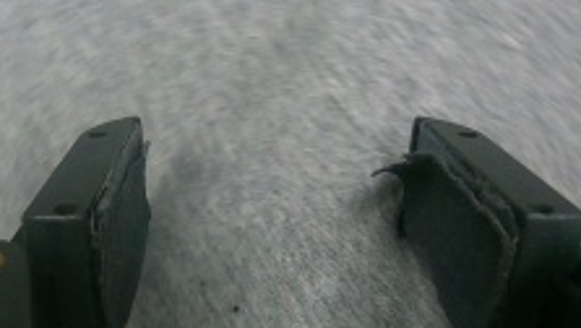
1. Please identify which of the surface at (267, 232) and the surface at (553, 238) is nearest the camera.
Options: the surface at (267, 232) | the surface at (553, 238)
the surface at (553, 238)
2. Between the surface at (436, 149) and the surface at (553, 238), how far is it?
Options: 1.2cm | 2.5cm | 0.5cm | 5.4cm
2.5cm
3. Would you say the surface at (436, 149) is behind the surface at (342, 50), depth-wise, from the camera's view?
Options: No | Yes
No
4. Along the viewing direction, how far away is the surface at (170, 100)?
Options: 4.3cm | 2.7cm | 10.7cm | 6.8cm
10.7cm
